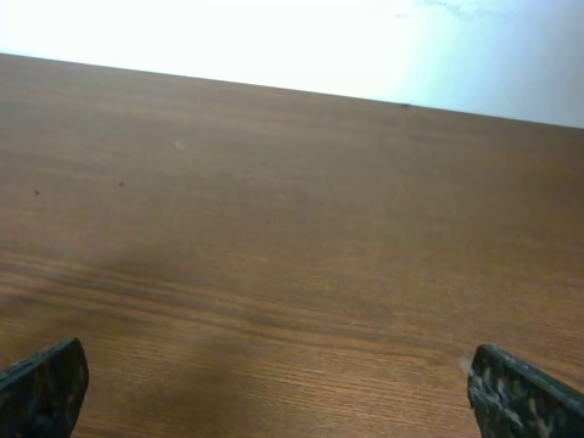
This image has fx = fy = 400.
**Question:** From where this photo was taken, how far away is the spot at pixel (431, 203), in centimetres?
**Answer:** 38.7 centimetres

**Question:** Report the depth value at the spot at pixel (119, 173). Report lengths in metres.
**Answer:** 0.372 metres

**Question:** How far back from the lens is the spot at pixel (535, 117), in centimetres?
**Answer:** 57.3 centimetres

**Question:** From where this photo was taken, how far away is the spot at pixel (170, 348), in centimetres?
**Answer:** 23.8 centimetres

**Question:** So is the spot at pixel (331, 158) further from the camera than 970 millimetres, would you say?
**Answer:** no

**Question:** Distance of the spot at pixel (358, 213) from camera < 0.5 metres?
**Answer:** yes

